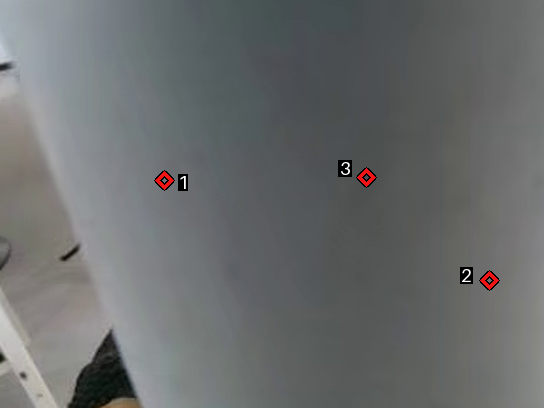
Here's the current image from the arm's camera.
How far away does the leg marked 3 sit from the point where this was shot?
The leg marked 3 sits about 58 millimetres away.
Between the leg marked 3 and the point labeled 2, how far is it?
It comes to 20 millimetres.
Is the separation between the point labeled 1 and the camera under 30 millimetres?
no
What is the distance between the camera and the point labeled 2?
The camera is 65 millimetres from the point labeled 2.
